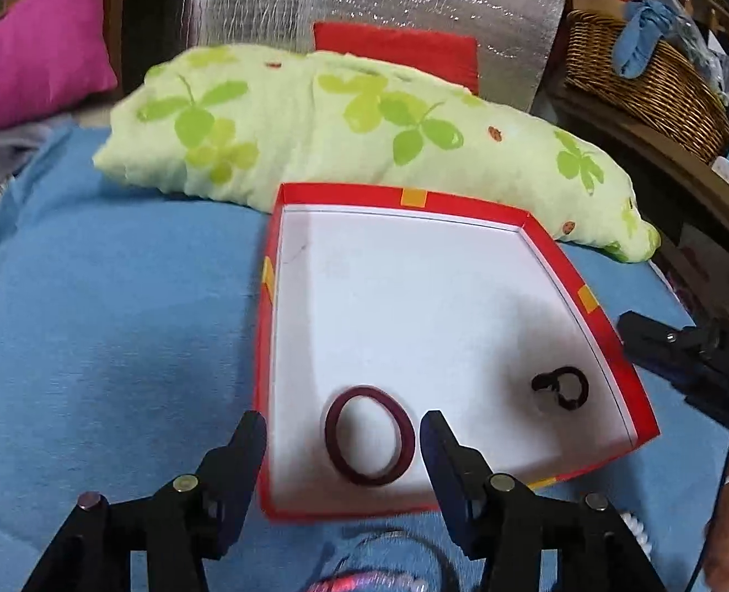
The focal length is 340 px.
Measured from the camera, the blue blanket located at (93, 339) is 7 in away.
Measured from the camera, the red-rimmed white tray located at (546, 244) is 12 in away.
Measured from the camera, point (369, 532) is 5 in away.
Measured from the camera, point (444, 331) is 9 in away.
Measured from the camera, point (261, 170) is 11 in away.
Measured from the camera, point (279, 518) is 4 in away.
